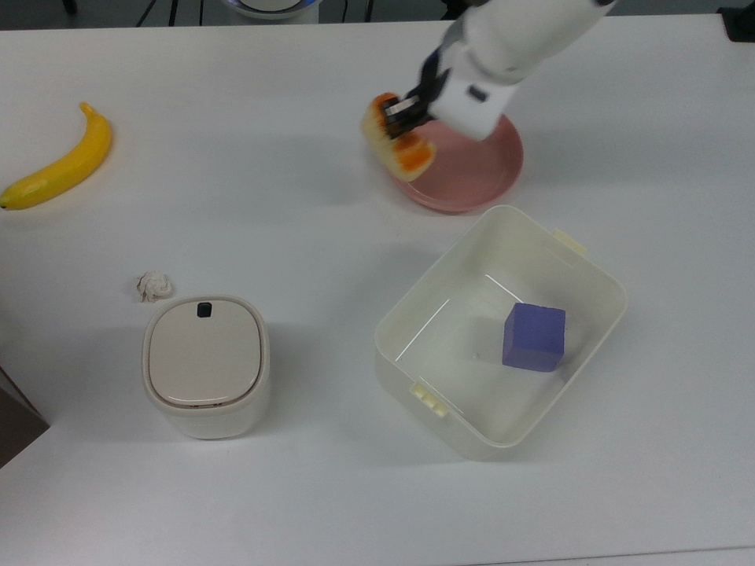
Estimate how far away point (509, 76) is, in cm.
66.5
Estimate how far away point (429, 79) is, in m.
0.738
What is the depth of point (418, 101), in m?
0.766
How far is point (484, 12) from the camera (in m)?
0.633
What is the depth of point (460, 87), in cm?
66.7
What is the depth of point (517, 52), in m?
0.625
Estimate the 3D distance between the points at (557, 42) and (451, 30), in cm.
12.6
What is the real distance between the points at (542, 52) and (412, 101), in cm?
18.3
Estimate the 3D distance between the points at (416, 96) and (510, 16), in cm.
17.6
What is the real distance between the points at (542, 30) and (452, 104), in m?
0.107
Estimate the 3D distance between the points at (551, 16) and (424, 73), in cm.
19.0
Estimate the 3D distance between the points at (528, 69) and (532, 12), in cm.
8.1
